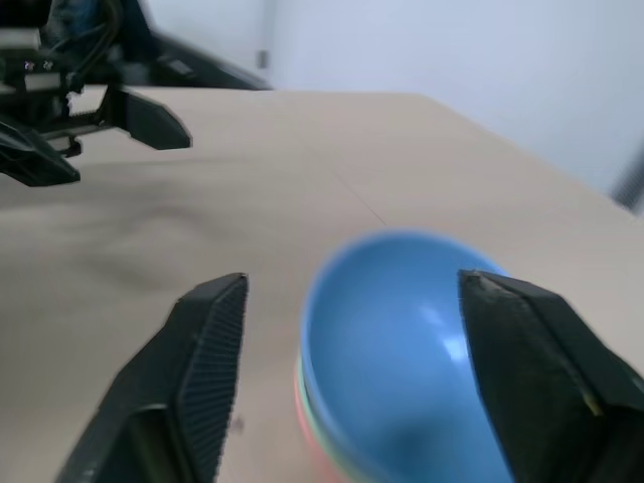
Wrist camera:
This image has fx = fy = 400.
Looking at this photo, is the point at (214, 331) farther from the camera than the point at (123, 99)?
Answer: no
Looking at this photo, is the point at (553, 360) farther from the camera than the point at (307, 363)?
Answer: no
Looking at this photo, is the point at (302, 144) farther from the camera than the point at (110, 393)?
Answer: yes
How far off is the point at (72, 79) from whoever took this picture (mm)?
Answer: 228
